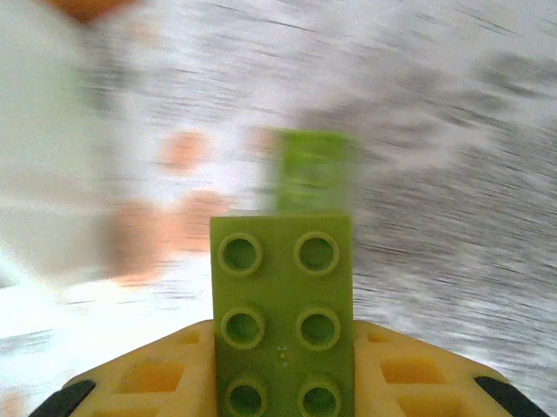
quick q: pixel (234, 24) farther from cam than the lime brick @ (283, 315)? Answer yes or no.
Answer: Yes
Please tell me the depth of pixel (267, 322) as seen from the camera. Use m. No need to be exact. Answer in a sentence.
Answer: From where the picture was taken, pixel (267, 322) is about 0.08m away.
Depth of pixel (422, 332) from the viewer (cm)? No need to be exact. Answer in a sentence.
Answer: The camera is separated from pixel (422, 332) by 14cm.
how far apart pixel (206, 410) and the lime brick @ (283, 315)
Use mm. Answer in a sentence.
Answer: The real-world distance between pixel (206, 410) and the lime brick @ (283, 315) is approximately 28mm.
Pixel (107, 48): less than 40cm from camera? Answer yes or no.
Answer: Yes
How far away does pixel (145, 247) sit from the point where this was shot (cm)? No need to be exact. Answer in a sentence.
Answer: Pixel (145, 247) sits 18cm from the camera.
